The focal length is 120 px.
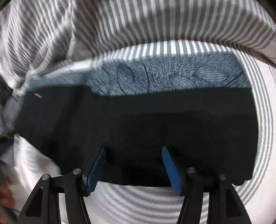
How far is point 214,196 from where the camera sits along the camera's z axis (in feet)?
0.14

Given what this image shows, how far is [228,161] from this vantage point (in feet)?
0.28

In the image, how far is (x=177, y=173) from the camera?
0.07 meters

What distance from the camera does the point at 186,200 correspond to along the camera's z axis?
45 mm

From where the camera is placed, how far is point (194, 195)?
47mm

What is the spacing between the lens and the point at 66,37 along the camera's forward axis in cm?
15.0

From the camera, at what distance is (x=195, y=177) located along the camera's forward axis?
60 millimetres

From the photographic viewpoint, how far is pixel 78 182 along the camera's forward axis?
0.06m
